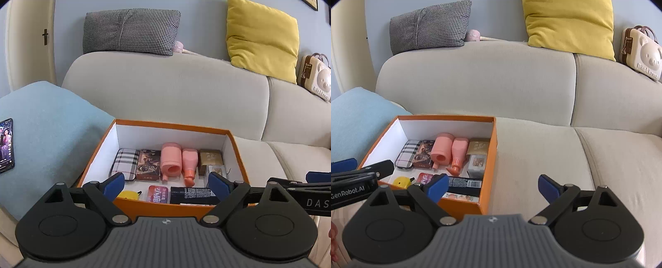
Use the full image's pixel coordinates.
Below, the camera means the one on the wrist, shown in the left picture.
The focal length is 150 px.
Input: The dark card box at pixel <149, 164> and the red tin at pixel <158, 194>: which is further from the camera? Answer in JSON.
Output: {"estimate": "dark card box"}
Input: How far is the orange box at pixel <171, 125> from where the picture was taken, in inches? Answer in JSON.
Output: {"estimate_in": 15.0}
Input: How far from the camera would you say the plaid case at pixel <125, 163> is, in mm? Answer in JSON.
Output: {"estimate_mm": 368}
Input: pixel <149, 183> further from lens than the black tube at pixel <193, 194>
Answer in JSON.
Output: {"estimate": true}
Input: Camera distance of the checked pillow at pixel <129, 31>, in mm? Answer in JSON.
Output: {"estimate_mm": 531}
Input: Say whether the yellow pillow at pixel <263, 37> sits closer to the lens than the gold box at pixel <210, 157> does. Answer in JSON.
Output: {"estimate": false}
